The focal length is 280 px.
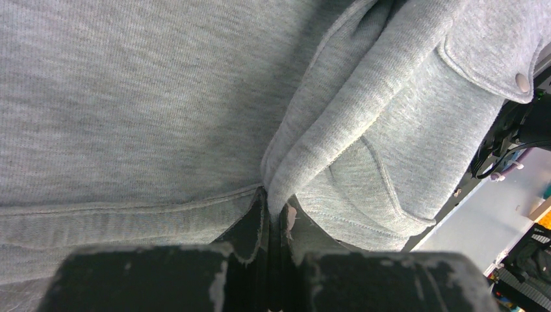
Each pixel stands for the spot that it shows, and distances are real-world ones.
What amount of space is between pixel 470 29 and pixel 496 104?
0.07 meters

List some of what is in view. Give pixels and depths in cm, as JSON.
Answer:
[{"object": "fabric", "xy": [281, 192], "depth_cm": 12.2}]

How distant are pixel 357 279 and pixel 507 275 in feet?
13.87

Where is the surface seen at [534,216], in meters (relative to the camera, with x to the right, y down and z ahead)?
(0.597, 0.140, 0.652)

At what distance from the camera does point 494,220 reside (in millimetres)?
496

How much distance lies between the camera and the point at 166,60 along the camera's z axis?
4.43 inches

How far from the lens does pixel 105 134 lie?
112 mm

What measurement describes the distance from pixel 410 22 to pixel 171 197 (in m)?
0.14

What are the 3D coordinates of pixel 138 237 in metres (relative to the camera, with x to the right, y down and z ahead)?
(-0.068, 0.039, 0.134)

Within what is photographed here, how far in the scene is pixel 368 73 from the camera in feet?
0.39

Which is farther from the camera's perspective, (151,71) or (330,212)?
(330,212)

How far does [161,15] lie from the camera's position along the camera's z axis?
10.5cm

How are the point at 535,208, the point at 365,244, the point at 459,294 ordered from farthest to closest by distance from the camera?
the point at 535,208
the point at 365,244
the point at 459,294

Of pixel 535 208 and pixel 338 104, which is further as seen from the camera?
pixel 535 208

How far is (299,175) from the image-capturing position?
122 mm

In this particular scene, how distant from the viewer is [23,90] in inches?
3.65

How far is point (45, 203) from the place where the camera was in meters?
0.11

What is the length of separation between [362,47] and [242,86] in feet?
0.20
